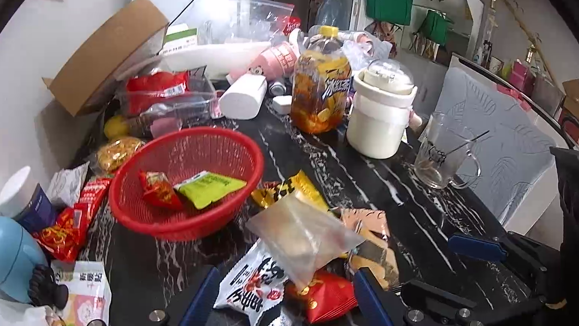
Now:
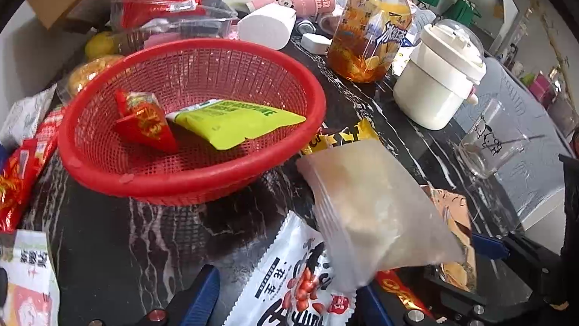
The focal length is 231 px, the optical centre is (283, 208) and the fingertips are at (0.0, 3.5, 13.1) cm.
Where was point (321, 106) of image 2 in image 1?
[259, 173]
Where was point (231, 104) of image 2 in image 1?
[210, 177]
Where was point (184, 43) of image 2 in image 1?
[178, 134]
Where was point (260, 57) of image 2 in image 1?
[228, 138]
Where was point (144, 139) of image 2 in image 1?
[161, 203]
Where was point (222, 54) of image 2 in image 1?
[204, 138]
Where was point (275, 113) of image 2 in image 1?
[230, 183]
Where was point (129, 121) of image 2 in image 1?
[151, 193]
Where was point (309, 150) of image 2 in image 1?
[262, 200]
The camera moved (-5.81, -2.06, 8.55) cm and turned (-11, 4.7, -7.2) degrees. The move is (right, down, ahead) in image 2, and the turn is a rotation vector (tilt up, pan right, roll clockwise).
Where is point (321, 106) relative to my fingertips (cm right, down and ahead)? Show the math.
Same point in image 1: (259, 173)
Lens distortion: small
With the camera's turn undone = (259, 173) rotated by (11, -4.7, 7.2) degrees = (246, 121)
Parallax in x = 246 - 321 = -75 px
Pixels from centre = 246 - 283 = -37 px
Depth = (focal length × move right - pixels from centre × move ahead) / parallax = (231 × (-5.81) - (-37) × 8.55) / (-75) = (-1342.11 - (-316.35)) / (-75) = -1025.76 / (-75) = 13.7 cm
Right of the camera ≈ 2.4 cm
Down from the camera ≈ -6.5 cm
From the fingertips = (right, down, depth) - fingertips = (2.4, -6.5, 13.7) - (0.0, 3.5, 13.1) = (2.4, -10.0, 0.6) cm
Is that point where the fingertips would close? no
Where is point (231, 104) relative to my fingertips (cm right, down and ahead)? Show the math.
Same point in image 1: (210, 177)
Lens distortion: small
With the camera's turn undone = (210, 177) rotated by (11, -4.7, 7.2) degrees = (192, 117)
Parallax in x = 192 - 231 = -39 px
Pixels from centre = 192 - 283 = -91 px
Depth = (focal length × move right - pixels from centre × move ahead) / parallax = (231 × (-5.81) - (-91) × 8.55) / (-39) = (-1342.11 - (-778.05)) / (-39) = -564.06 / (-39) = 14.5 cm
Right of the camera ≈ -3.6 cm
Down from the camera ≈ -7.1 cm
From the fingertips = (right, down, depth) - fingertips = (-3.6, -7.1, 14.5) - (0.0, 3.5, 13.1) = (-3.6, -10.6, 1.4) cm
Is that point where the fingertips would close? no
